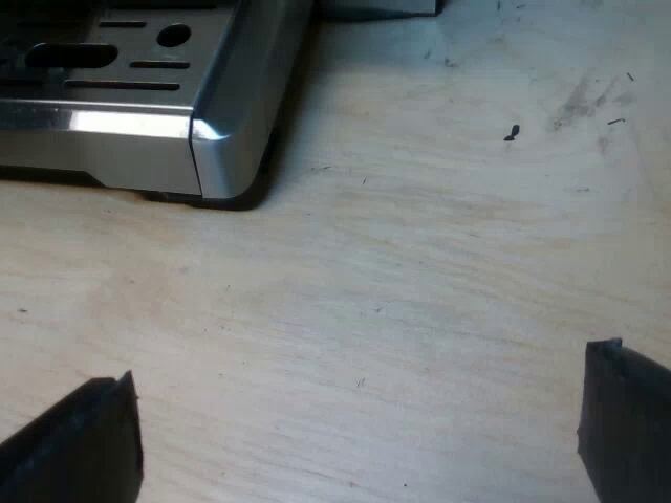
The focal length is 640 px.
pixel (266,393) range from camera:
0.293 meters
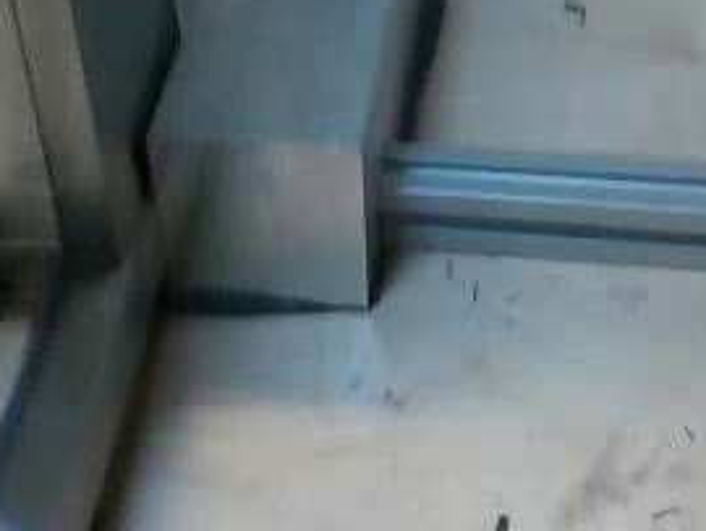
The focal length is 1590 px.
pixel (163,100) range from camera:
0.570 meters
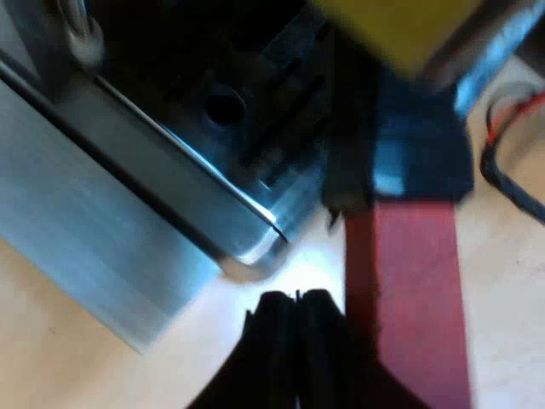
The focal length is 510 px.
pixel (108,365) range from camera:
0.264 meters
